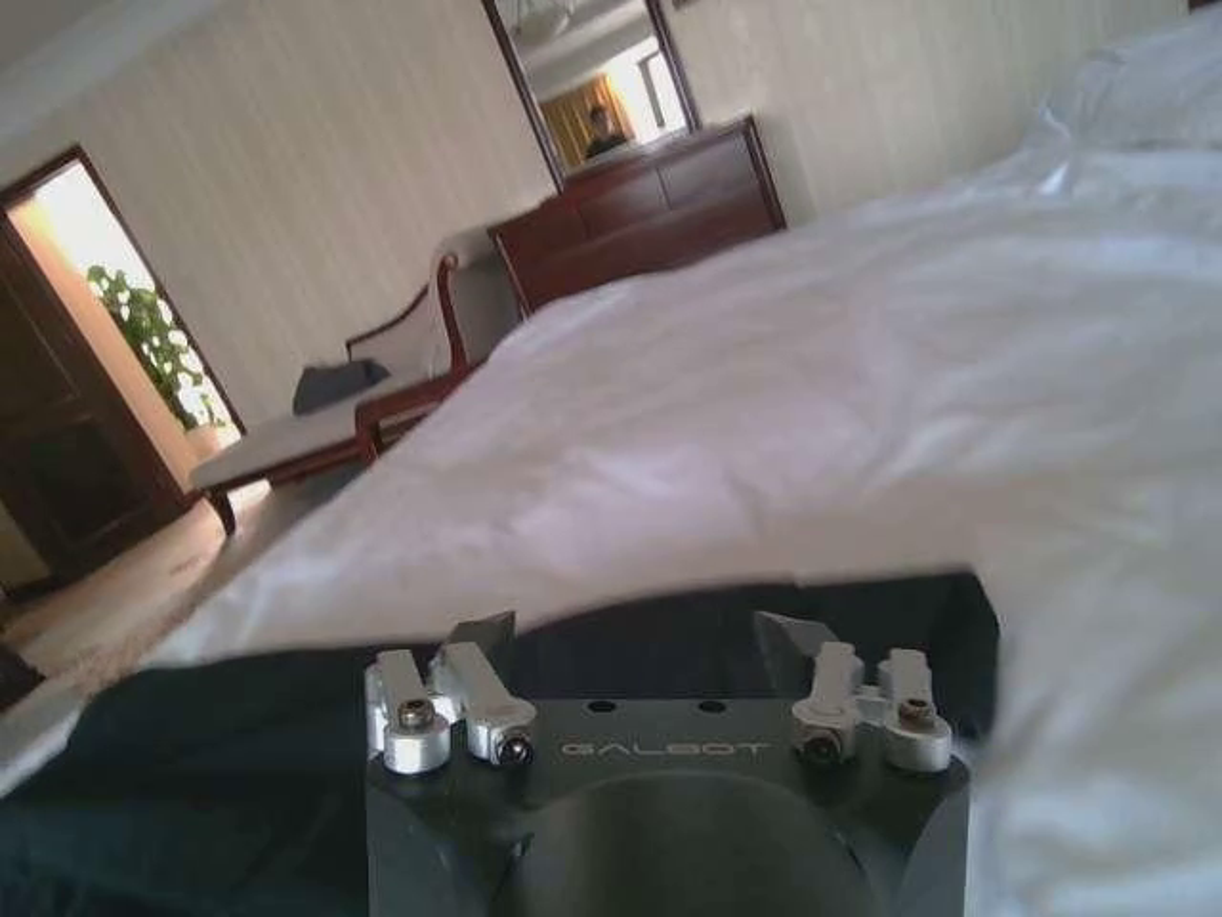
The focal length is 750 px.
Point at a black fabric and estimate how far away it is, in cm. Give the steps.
Position in the image: (325, 386)
Edge pixels: (294, 395), (376, 363)
Apparent size = √((376 - 294)² + (395 - 363)²) = 88 px
True size ≈ 44.7 cm
Depth = focal length · true size / apparent size = 750 · 44.7 / 88 = 381.0 cm
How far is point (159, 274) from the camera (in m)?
4.085
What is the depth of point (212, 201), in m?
3.846
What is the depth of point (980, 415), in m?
0.476
